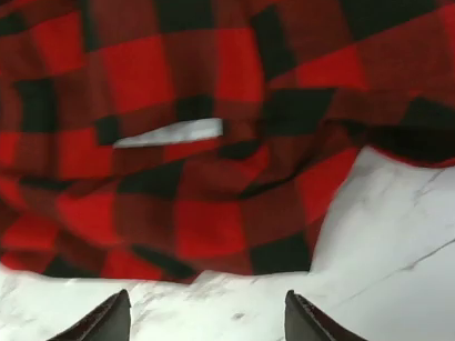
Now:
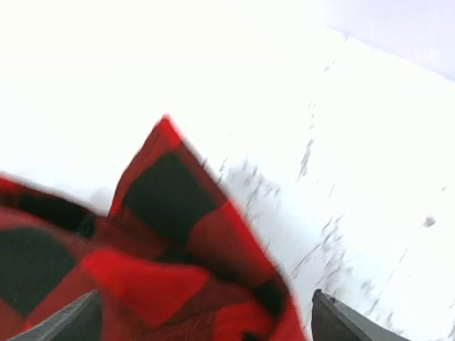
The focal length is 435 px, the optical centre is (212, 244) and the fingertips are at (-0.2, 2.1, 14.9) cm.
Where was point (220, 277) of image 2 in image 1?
out of view
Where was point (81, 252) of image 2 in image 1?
out of view
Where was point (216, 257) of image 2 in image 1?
out of view
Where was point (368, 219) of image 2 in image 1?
out of view
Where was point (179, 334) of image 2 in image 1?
out of view
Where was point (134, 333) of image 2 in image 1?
[444, 86]
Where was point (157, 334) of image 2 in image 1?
out of view
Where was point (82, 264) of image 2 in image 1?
[441, 10]
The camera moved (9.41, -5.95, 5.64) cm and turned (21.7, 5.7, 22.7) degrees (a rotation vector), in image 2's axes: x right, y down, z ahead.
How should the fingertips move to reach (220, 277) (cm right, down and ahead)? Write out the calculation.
In image 1: out of view, so can't triangulate
Depth by eye ≈ 19.1 cm
Right of the camera = (x - centre x) × depth / focal length = (220 - 212) × 19.1 / 435 = 0.4 cm
Down from the camera = (y - centre y) × depth / focal length = (277 - 244) × 19.1 / 435 = 1.4 cm
Offset = (right, down, depth) - fingertips = (0.4, 1.4, 19.1) - (-0.2, 2.1, 14.9) = (0.6, -0.7, 4.2) cm
Would the fingertips close on that exact spot? no
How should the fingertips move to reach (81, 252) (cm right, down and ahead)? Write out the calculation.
In image 1: out of view, so can't triangulate
Depth by eye ≈ 17.1 cm
Right of the camera = (x - centre x) × depth / focal length = (81 - 212) × 17.1 / 435 = -5.1 cm
Down from the camera = (y - centre y) × depth / focal length = (252 - 244) × 17.1 / 435 = 0.3 cm
Offset = (right, down, depth) - fingertips = (-5.1, 0.3, 17.1) - (-0.2, 2.1, 14.9) = (-4.9, -1.8, 2.2) cm
Would the fingertips close on that exact spot? no
